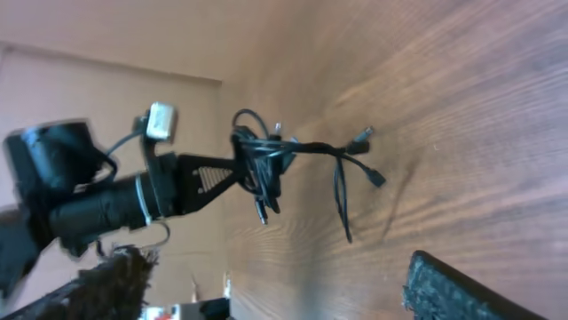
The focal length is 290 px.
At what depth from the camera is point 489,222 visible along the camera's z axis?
0.760ft

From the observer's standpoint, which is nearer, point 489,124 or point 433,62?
point 489,124

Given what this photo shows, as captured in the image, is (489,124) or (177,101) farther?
(177,101)

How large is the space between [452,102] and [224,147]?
828 mm

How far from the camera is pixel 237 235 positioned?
33.70 inches

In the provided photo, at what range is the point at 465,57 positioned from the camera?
9.90 inches

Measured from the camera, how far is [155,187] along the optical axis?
29.0 cm

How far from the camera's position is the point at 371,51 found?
359mm

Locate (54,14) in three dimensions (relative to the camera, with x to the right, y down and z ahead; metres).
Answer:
(-0.581, -0.368, 0.732)

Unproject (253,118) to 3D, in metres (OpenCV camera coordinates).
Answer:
(-0.073, -0.103, 0.748)

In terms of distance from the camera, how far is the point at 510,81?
0.722 ft

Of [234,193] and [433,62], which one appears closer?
[433,62]

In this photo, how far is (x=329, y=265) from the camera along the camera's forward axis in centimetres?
43.1

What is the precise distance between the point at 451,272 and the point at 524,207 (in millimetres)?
191

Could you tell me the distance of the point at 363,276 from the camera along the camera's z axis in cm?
36.5

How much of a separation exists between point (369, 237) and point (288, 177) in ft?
0.756

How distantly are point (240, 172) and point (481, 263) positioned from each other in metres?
0.248
